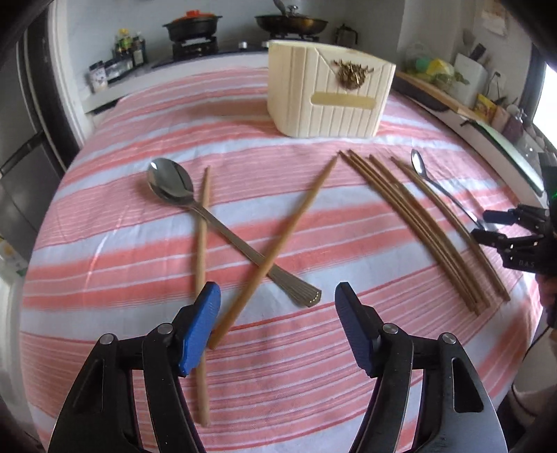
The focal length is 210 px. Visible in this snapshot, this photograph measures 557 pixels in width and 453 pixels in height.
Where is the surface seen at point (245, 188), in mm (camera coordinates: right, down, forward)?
(-28, -37, 187)

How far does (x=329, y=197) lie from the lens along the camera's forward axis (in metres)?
0.184

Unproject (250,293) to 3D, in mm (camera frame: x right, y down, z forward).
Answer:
(-17, 39, 131)

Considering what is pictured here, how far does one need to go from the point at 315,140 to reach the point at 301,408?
0.848 feet

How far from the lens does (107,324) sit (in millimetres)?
106

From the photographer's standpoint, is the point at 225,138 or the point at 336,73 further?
the point at 225,138

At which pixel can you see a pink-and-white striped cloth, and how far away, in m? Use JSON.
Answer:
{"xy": [139, 244], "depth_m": 0.148}

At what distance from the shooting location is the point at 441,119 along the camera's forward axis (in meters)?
0.386

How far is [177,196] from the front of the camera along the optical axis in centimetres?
17.1

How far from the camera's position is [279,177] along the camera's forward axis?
198 mm

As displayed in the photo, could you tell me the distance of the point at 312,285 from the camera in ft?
0.448

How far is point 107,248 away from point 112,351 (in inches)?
4.97

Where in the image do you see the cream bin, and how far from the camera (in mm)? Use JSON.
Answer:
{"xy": [327, 90], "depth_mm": 190}

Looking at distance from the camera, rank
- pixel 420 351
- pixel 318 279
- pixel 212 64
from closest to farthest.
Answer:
pixel 420 351, pixel 318 279, pixel 212 64

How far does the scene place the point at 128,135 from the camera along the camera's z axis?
0.256m

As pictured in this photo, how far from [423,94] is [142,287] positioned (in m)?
0.732

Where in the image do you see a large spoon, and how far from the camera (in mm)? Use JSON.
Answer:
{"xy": [170, 184], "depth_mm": 174}

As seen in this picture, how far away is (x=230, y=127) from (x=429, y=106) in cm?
56.2

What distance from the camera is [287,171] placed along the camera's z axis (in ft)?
0.661

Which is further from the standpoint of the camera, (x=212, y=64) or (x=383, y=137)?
(x=212, y=64)
